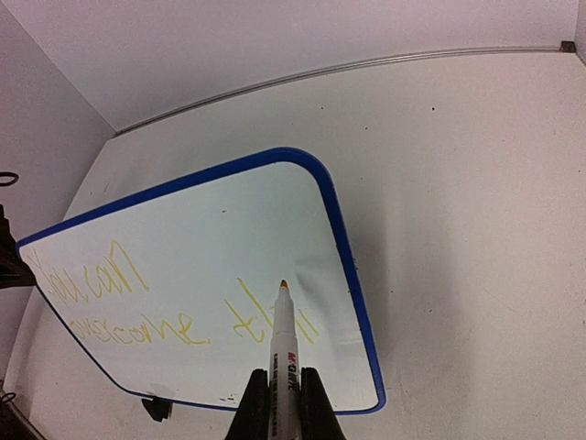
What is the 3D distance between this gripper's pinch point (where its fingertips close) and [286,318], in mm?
32

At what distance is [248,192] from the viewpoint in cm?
14.5

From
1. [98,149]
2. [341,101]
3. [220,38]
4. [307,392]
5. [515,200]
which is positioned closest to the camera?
[307,392]

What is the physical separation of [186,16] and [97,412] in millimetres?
686

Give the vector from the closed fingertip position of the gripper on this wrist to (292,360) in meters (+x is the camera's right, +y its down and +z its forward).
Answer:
(0.000, -0.004, 0.006)

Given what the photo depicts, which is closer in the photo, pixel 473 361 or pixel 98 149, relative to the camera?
pixel 473 361

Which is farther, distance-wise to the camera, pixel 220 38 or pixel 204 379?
pixel 220 38

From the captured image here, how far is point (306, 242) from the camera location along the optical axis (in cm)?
15.3

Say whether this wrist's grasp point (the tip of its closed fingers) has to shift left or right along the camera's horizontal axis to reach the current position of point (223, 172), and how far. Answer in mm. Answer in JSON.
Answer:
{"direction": "left", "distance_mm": 31}

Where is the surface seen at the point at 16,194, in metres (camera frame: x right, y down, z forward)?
(-0.636, -0.060, 0.549)

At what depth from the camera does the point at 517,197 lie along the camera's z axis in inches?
10.88

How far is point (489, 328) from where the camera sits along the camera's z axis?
8.97 inches

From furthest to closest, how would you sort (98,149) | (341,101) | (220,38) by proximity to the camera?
(98,149), (220,38), (341,101)

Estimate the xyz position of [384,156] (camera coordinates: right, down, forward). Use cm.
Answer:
(12.2, -8.0, 37.7)

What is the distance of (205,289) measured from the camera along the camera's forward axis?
0.18 metres

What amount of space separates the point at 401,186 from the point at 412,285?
0.12 m

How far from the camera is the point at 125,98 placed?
28.18 inches

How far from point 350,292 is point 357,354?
0.05 meters

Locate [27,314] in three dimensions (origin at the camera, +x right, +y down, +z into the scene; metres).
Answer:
(-0.586, 0.212, 0.521)

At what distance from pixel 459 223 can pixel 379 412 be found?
199 mm

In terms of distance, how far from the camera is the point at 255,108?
21.67 inches

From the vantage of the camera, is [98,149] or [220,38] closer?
[220,38]

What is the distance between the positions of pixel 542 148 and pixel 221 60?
0.59 meters

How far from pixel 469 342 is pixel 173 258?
0.810 feet

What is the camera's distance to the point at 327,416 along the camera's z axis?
66mm

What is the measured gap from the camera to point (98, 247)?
189 millimetres

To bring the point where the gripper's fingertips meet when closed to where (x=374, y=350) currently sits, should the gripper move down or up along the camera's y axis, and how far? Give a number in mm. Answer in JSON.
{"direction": "down", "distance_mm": 31}
